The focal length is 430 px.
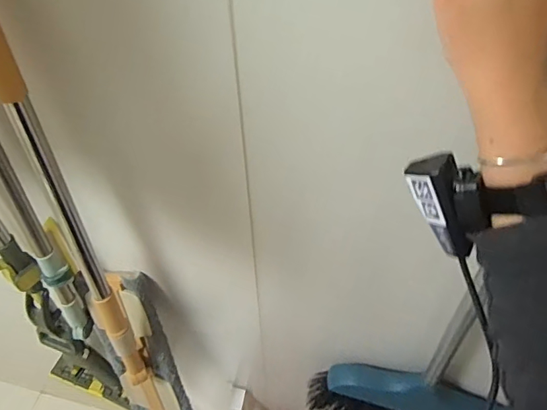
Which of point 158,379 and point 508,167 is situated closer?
point 508,167

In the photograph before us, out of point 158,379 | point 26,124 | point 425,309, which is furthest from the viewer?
point 158,379

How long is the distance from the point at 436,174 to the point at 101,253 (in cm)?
54.4

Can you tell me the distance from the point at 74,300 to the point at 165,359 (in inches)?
7.28

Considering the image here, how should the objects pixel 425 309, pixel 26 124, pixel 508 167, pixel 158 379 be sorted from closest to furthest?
1. pixel 508 167
2. pixel 26 124
3. pixel 425 309
4. pixel 158 379

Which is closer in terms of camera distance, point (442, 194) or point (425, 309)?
point (442, 194)

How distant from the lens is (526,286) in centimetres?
29.4

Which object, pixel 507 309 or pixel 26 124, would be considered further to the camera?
pixel 26 124

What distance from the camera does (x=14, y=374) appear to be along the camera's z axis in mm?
1434

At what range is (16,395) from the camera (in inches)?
55.67

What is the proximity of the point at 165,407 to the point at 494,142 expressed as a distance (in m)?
0.77

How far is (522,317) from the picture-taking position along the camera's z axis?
30.0cm

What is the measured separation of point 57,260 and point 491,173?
57.2cm

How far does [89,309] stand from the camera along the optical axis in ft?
2.45

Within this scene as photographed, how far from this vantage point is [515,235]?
0.29 meters

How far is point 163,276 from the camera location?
0.69 meters

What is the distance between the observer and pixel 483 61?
268mm

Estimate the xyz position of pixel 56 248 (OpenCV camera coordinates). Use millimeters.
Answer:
(-316, 59, 610)

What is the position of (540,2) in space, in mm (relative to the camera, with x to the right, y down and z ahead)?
(153, -119, 249)

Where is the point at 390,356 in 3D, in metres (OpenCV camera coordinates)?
(0.176, 0.228, 0.732)

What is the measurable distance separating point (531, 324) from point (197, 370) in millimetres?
1300

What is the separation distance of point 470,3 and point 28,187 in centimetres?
52.7

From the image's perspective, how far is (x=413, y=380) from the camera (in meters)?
0.71
